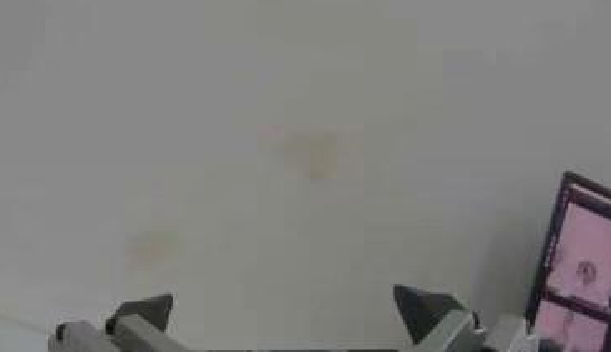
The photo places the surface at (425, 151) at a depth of 77.7 cm.
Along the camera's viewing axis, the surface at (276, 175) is 71.8 cm out.
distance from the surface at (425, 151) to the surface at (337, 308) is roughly 24.7 cm
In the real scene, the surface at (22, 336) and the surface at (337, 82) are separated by 49.5 cm, point to point.
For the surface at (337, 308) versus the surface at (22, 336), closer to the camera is the surface at (22, 336).
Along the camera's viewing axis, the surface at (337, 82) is 73.6 cm out.
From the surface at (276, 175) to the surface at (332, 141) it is 8.9 cm.
